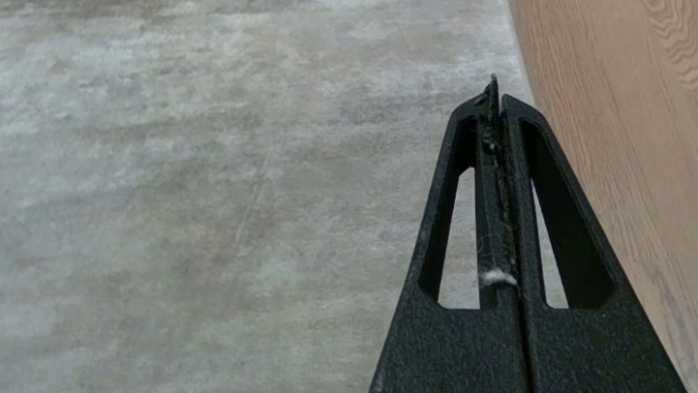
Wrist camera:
Pixel 182,351 lies at roughly 842 mm from the camera.
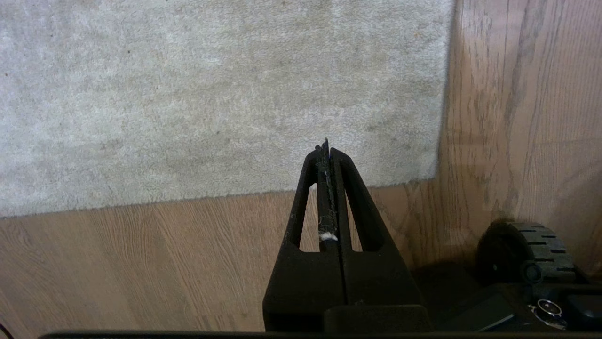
Pixel 235,77 lies at roughly 436 mm from the camera.
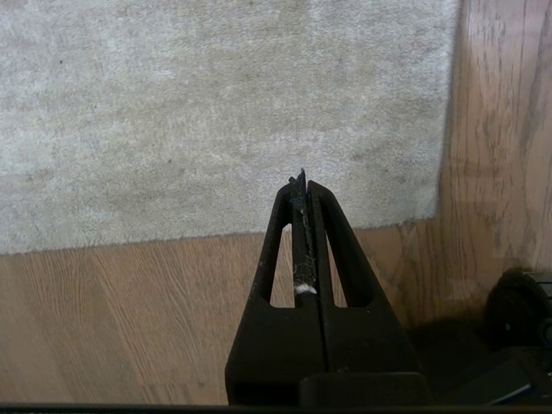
Pixel 4,338 lies at roughly 608 mm from the camera.
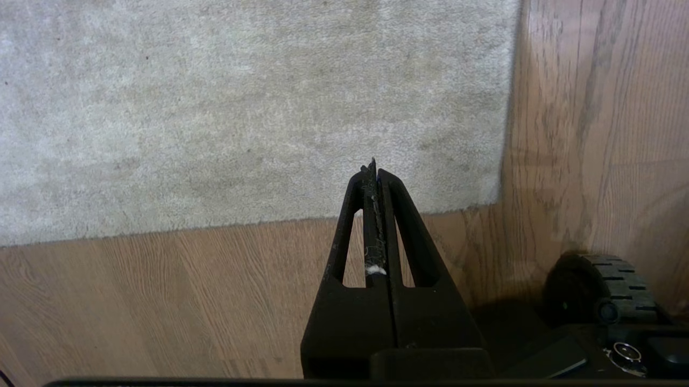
Pixel 157,209 lies at roughly 510 mm from the camera.
